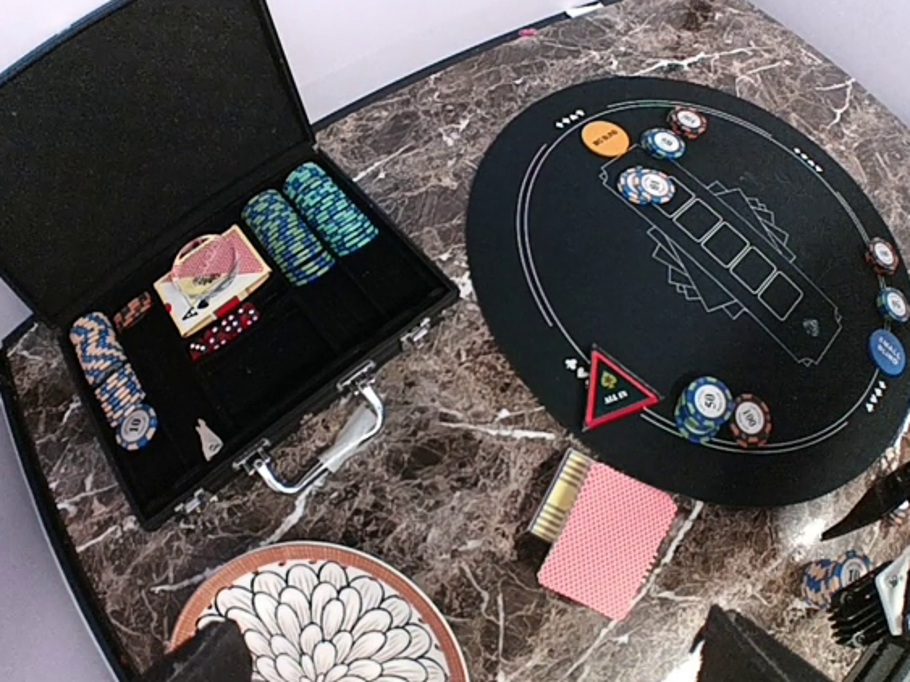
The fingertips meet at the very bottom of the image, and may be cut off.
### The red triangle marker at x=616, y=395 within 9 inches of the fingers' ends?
No

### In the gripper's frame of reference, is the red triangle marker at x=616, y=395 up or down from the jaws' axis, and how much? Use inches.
Down 4.1 inches

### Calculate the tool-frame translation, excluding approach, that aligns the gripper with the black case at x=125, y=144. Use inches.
Left 10.6 inches, then up 3.8 inches

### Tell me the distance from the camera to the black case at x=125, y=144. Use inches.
Roughly 14.1 inches

